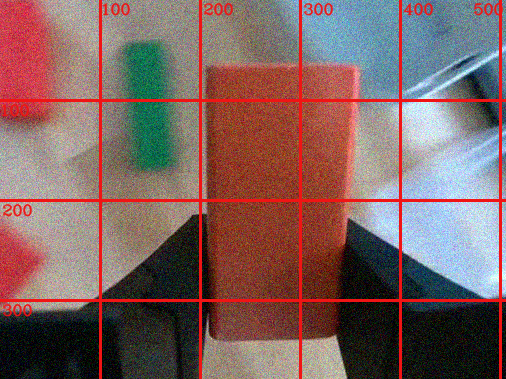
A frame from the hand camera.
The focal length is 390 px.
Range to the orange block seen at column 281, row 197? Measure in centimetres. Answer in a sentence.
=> From the lens, the orange block seen at column 281, row 197 is about 7.7 centimetres away.
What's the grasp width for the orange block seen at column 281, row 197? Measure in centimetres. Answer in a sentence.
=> For the orange block seen at column 281, row 197, the width is 2.8 centimetres.
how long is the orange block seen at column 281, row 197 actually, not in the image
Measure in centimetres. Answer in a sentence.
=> Tip to tip, the orange block seen at column 281, row 197 measures about 5.8 centimetres.
